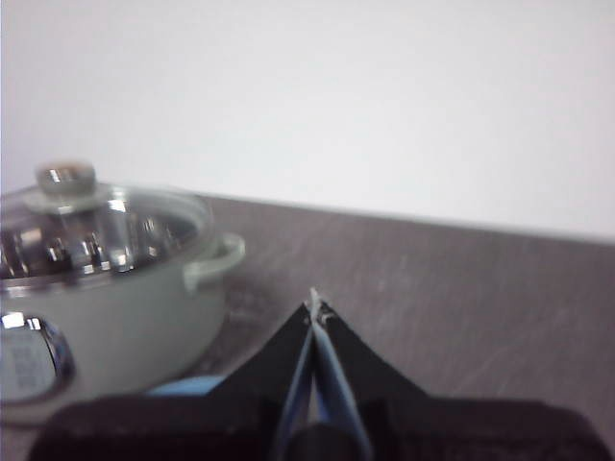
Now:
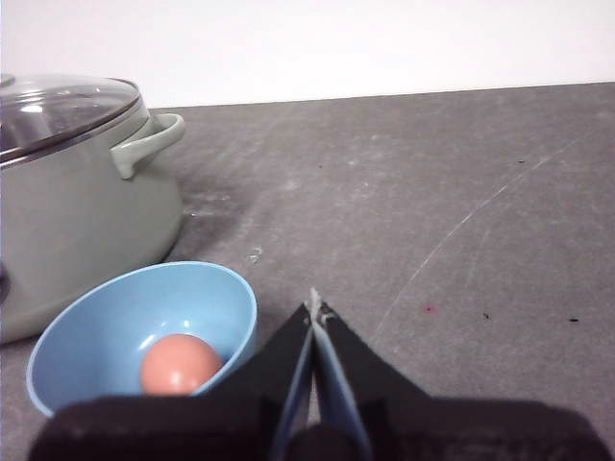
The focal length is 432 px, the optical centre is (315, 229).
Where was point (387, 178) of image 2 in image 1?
[413, 307]
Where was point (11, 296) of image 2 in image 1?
[72, 385]
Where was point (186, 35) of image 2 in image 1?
[248, 139]
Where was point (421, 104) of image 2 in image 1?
[450, 231]
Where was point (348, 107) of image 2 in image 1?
[382, 222]
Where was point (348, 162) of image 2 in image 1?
[378, 282]
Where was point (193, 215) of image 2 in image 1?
[231, 315]
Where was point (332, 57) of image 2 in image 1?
[373, 176]
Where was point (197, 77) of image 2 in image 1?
[250, 174]
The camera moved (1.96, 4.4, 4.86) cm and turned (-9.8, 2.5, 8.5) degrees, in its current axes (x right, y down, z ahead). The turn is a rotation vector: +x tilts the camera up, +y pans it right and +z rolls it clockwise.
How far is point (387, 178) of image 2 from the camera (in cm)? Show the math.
Same point in image 1: (413, 307)
Lens distortion: small
Without the rotation = (413, 307) rotated by (9.8, -2.5, -8.5) degrees = (397, 219)
Parallax in y = 219 - 178 = 41 px
Pixels from centre = 219 - 229 = -10 px
Depth = (focal length * move down - pixels from centre * move ahead) / parallax = (432 * 4.4 - (-10) * 4.86) / 41 = (1900.8 - (-48.6)) / 41 = 1949.4 / 41 = 47.5 cm
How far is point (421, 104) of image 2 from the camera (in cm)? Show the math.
Same point in image 1: (450, 231)
Lens distortion: small
Without the rotation = (450, 231) rotated by (9.8, -2.5, -8.5) degrees = (425, 138)
Parallax in y = 138 - 104 = 34 px
Pixels from centre = 138 - 229 = -91 px
Depth = (focal length * move down - pixels from centre * move ahead) / parallax = (432 * 4.4 - (-91) * 4.86) / 34 = (1900.8 - (-442.26)) / 34 = 2343.06 / 34 = 68.9 cm
